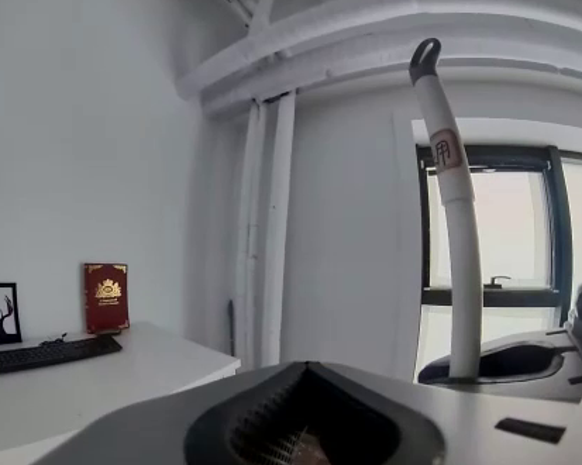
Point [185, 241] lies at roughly 109 cm from the camera.
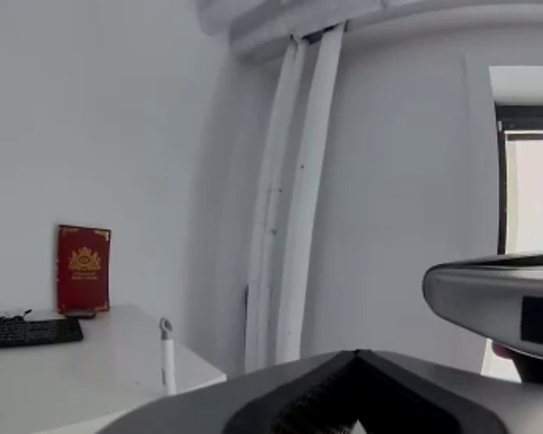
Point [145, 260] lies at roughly 93 cm from the camera.
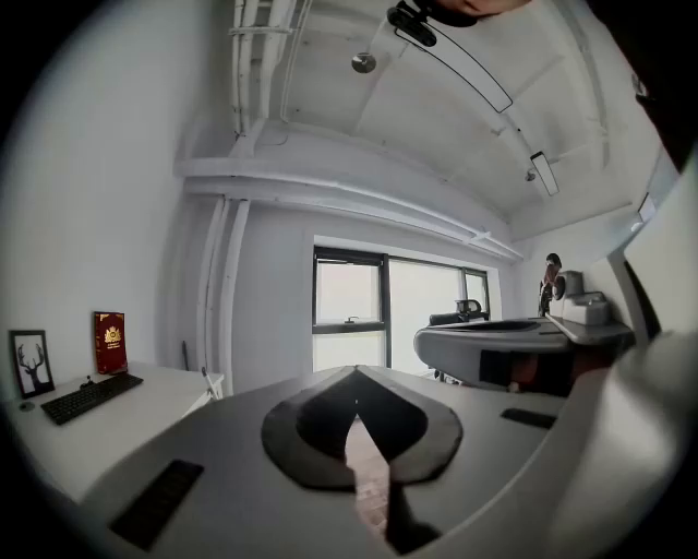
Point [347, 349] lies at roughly 175 cm from the camera.
